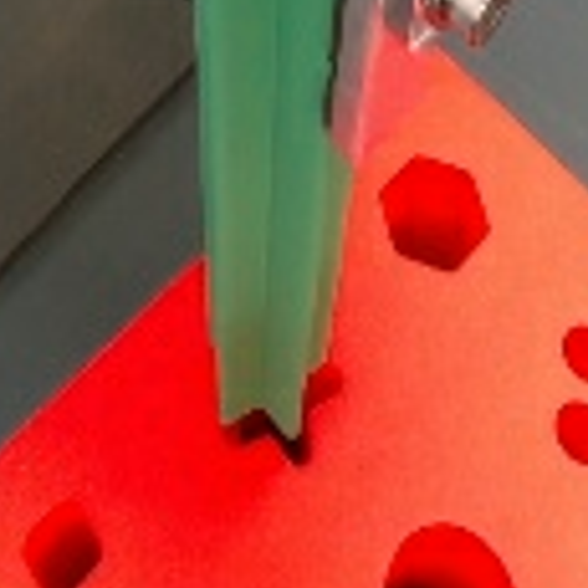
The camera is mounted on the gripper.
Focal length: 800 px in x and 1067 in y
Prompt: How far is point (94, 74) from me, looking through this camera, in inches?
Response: The depth is 12.6 in.

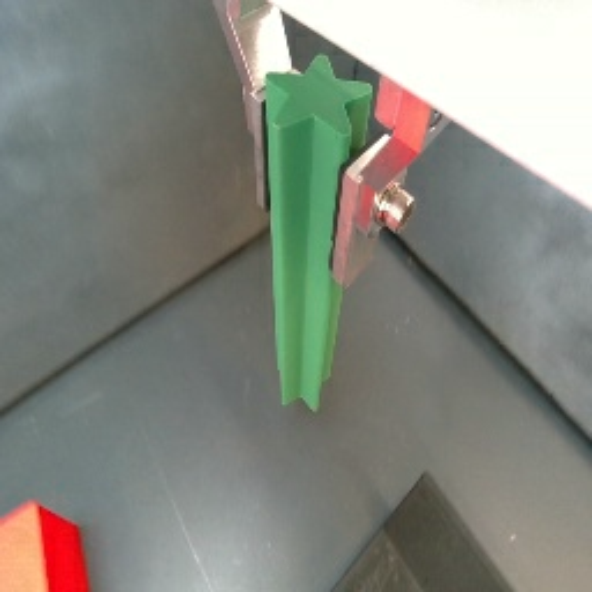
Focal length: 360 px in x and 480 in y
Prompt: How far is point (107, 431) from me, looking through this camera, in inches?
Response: The depth is 10.3 in.

